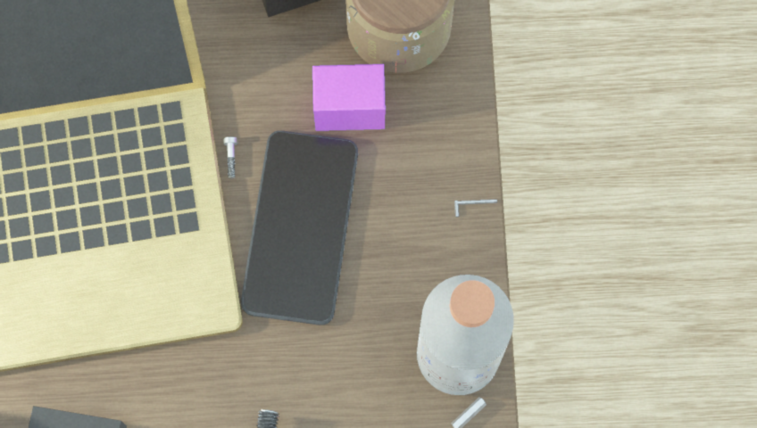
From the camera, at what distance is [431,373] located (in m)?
1.250

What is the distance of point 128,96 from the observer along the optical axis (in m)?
1.341

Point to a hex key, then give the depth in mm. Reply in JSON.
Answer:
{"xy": [470, 202], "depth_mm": 1331}

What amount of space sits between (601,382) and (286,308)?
1.003m

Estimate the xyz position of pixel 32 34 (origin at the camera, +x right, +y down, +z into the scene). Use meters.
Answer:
(-0.264, -0.137, 1.257)

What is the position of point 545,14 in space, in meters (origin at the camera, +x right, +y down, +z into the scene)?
(0.240, -0.286, 2.362)

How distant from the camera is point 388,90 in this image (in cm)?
135.9

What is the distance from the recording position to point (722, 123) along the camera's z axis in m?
2.319

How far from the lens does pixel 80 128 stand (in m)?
1.336

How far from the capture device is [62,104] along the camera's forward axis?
1335 millimetres

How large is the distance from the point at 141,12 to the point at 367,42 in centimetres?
18.2

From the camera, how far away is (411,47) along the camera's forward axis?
4.281 feet

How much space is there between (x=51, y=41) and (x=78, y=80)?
0.053m

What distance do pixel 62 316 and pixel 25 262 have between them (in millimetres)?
53

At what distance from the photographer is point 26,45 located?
4.158 feet
